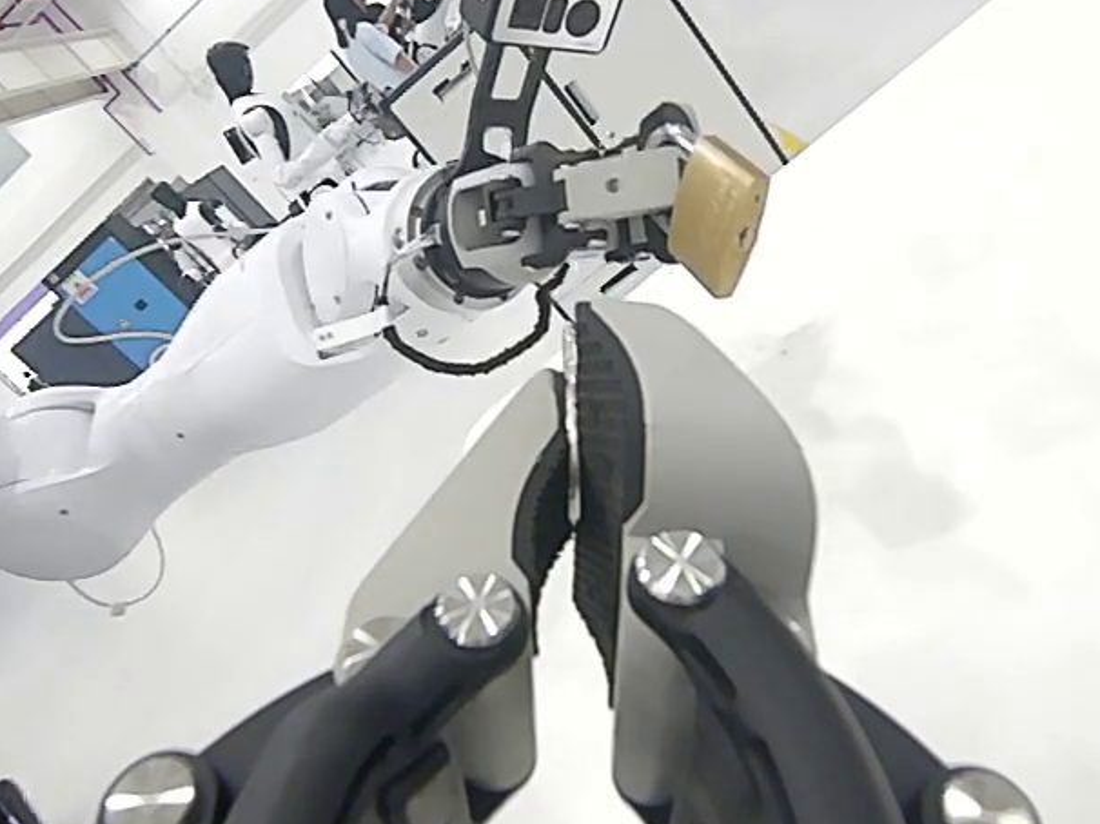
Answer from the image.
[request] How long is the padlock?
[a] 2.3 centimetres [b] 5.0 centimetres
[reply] [b]
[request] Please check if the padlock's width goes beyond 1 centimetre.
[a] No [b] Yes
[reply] [b]
